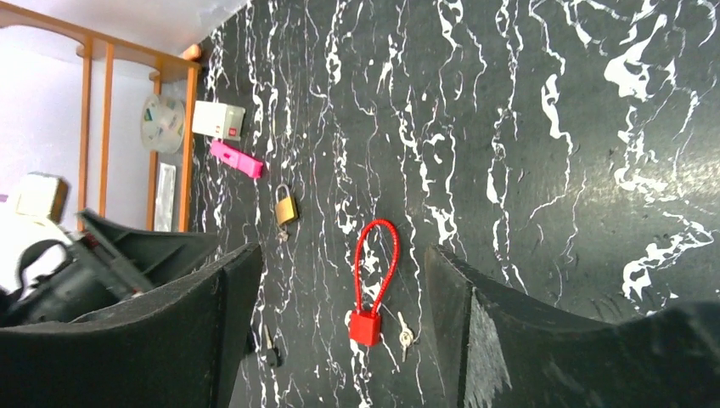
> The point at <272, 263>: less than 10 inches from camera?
No.
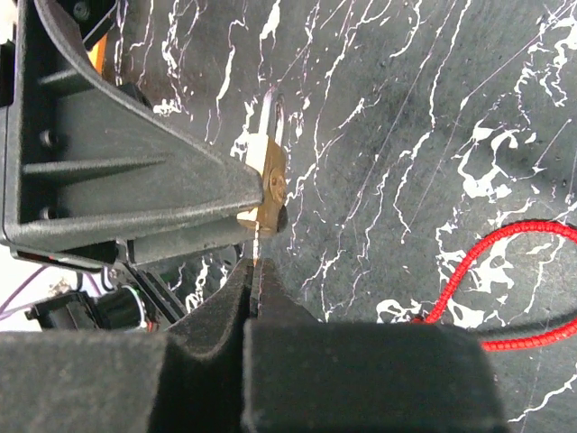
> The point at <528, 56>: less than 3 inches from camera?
No.
